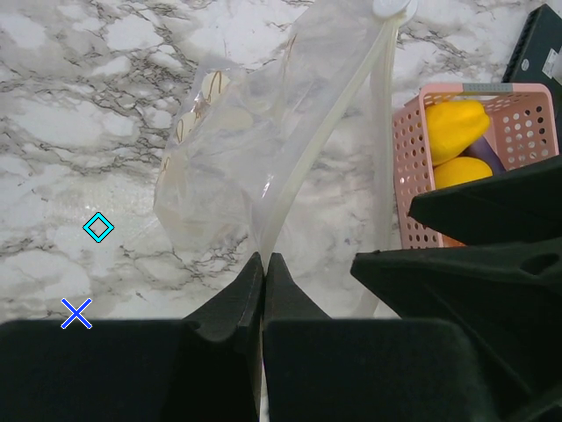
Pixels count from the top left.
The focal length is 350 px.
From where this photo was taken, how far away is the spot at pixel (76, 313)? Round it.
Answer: 35 centimetres
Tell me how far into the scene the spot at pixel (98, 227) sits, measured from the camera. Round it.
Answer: 36 centimetres
